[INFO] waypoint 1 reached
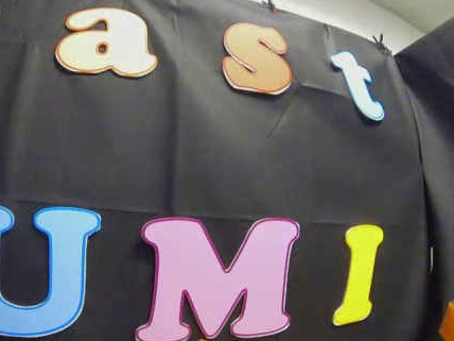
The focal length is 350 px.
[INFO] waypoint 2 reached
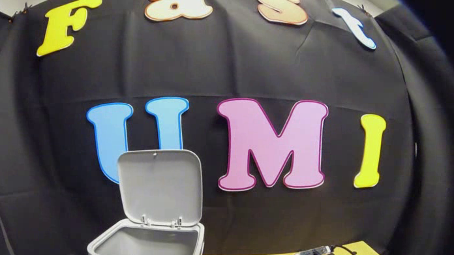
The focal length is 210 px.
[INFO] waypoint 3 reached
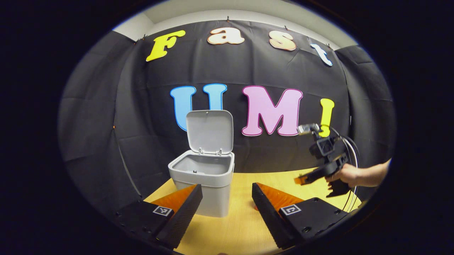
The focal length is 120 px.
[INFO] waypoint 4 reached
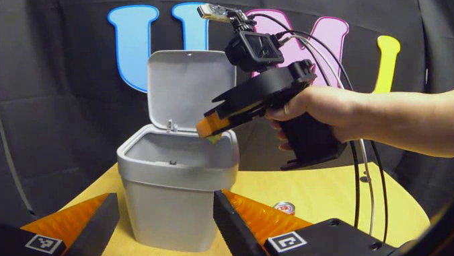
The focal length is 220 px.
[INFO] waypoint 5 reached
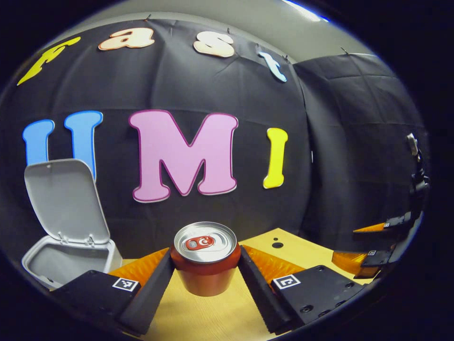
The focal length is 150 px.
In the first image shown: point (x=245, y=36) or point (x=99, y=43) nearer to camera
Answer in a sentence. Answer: Point (x=99, y=43) is the nearer one.
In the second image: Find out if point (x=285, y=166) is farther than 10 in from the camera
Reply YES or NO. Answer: YES.
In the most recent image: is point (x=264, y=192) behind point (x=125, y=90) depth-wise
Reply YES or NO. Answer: YES.
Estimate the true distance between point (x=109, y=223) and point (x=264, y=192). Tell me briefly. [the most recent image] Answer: Estimated: 25.0 in.
